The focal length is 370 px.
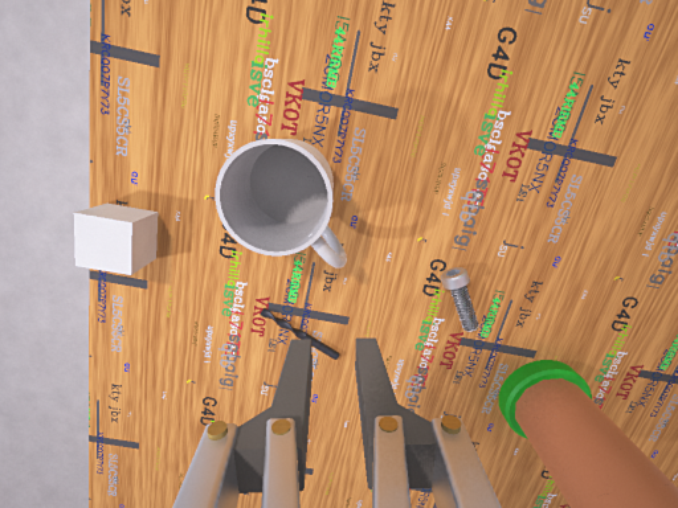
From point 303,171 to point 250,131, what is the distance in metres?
0.056

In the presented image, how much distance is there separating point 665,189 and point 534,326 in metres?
0.169

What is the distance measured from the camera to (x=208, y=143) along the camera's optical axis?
320 mm

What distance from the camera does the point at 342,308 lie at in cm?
36.8

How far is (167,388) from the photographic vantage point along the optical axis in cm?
39.4

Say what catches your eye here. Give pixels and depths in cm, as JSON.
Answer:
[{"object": "block", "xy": [115, 238], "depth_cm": 29.7}, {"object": "bolt", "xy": [461, 296], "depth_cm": 34.3}, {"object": "mug", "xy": [280, 199], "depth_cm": 33.0}]

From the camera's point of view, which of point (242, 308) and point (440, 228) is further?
point (242, 308)

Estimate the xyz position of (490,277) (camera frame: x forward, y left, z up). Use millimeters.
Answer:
(359, -148, -23)

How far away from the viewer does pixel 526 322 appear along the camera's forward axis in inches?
14.73

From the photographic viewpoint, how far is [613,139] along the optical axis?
322 millimetres

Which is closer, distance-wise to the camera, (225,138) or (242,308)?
(225,138)

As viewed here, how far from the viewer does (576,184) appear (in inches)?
13.11

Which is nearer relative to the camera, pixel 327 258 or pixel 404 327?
pixel 327 258

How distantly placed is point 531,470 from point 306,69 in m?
0.496

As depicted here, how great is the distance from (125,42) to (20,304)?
1104 mm

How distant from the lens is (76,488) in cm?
125.9

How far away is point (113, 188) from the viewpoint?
33.0cm

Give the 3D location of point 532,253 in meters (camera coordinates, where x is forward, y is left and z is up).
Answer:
(0.352, -0.186, 0.001)
